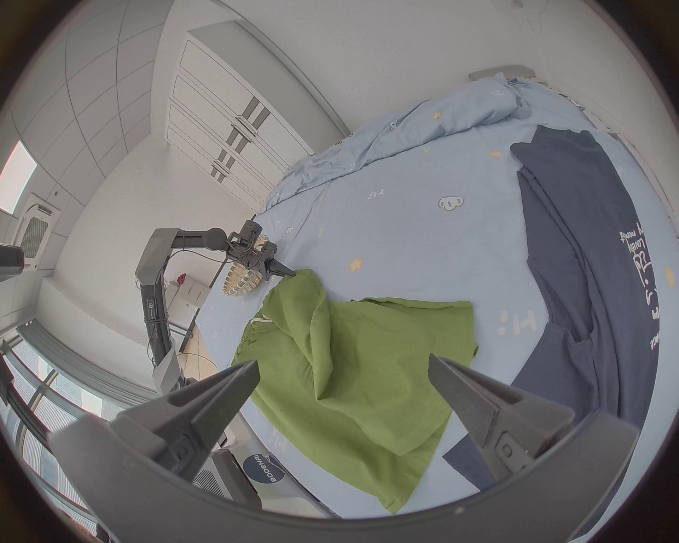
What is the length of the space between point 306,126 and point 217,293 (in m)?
1.38

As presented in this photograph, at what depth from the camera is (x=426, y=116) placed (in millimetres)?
466

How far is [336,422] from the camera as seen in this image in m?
0.22

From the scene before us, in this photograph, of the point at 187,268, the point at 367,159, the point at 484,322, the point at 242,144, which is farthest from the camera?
the point at 187,268

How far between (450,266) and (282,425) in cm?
37.1

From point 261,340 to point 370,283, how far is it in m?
0.29

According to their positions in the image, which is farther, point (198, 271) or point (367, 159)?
point (198, 271)

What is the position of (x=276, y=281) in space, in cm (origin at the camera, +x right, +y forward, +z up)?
(-20.0, 56.8, -2.9)

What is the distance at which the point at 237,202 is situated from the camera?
7.478ft

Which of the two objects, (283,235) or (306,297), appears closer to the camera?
(306,297)

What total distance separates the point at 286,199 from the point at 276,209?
95 mm

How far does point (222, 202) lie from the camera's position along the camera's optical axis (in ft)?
7.28

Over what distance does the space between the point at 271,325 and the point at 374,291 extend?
26.1cm

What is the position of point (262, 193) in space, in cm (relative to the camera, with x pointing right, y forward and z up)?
(-90.7, 198.4, 93.5)

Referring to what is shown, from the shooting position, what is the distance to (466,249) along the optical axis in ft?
0.84

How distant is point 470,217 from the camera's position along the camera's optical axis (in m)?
0.28

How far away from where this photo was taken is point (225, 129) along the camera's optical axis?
1.23 m

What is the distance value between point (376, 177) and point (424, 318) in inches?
19.06

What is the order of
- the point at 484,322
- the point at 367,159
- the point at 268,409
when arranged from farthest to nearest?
the point at 367,159, the point at 268,409, the point at 484,322

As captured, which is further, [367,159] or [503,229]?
[367,159]

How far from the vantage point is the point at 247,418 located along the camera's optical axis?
0.34 m

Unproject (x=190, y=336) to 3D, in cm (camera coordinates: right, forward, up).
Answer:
(-279.0, 274.4, -119.5)

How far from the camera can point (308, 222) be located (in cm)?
66.5
